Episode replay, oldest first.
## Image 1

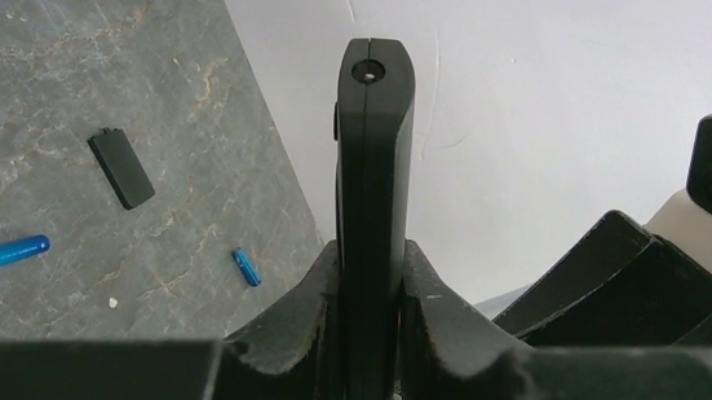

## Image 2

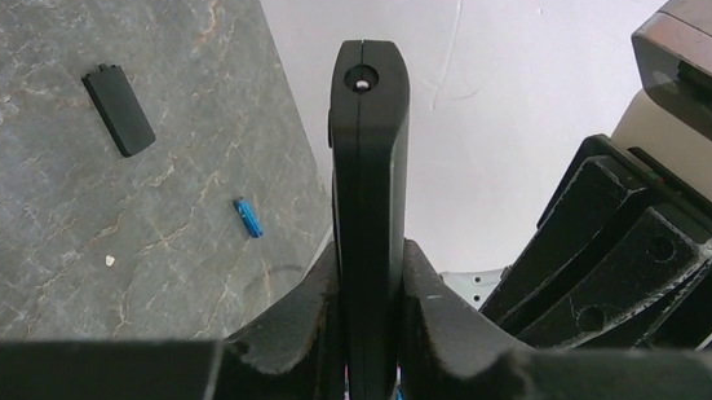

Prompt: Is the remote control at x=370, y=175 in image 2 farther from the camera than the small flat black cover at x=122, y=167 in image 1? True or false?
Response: false

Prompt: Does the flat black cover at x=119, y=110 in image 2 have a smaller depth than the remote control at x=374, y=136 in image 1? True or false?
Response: false

